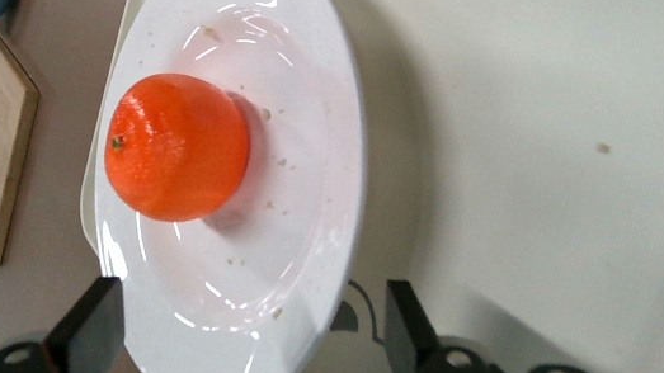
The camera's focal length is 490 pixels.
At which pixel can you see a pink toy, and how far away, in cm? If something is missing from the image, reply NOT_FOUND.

NOT_FOUND

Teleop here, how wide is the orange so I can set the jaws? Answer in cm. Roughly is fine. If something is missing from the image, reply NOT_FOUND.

6

